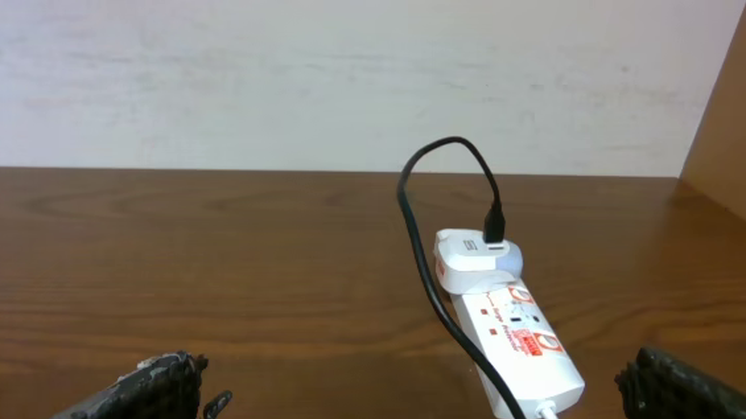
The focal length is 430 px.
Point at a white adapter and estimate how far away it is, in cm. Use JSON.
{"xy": [506, 325], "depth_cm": 32.8}
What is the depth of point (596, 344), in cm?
35.4
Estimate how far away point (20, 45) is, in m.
0.489
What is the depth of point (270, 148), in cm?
59.1
